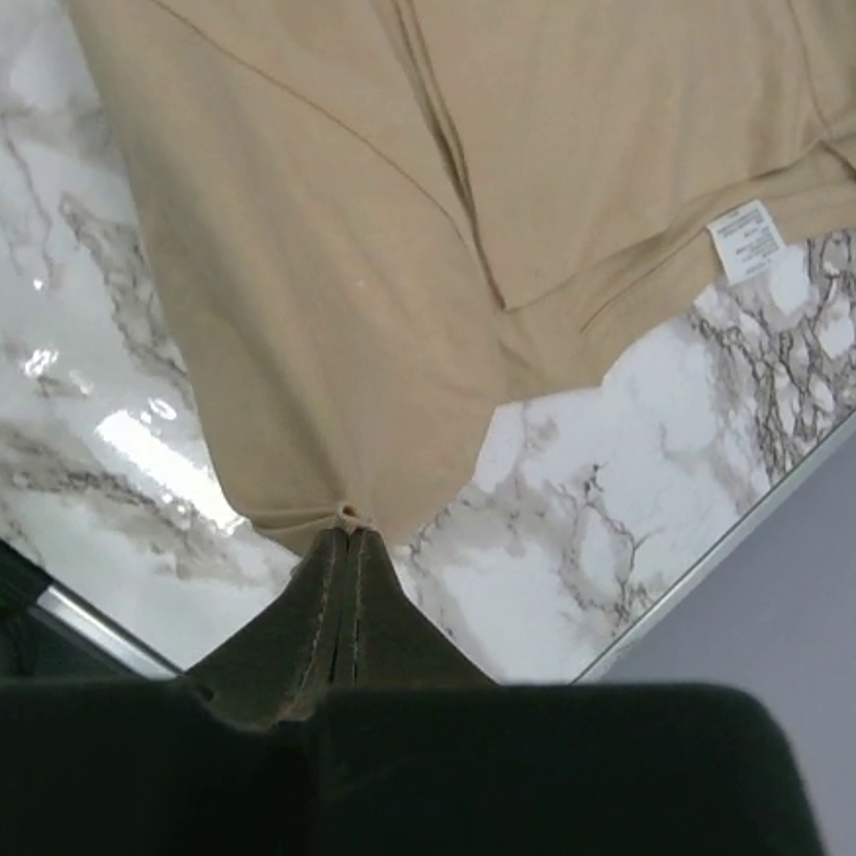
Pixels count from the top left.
Say the depth of the white care label at <745, 234>.
Close to 34.3cm.
The white care label at <745, 234> — how wide is it in reality?
Best guess: 2.9cm.
